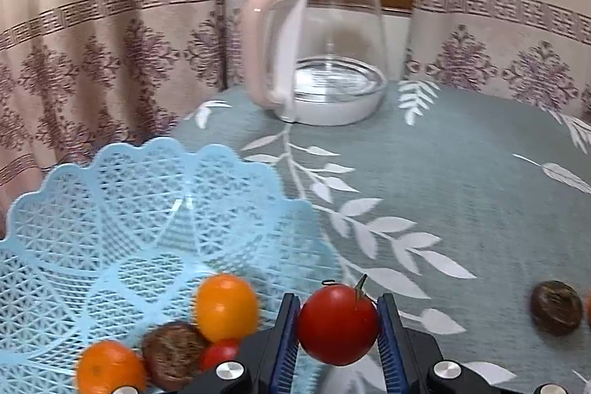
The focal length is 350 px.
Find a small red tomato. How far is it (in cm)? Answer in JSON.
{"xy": [337, 326], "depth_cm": 10.7}
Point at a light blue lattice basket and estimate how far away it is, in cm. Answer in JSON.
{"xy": [109, 251], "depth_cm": 21.1}
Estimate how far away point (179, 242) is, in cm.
23.3
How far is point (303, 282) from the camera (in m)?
0.196
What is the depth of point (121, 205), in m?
0.220
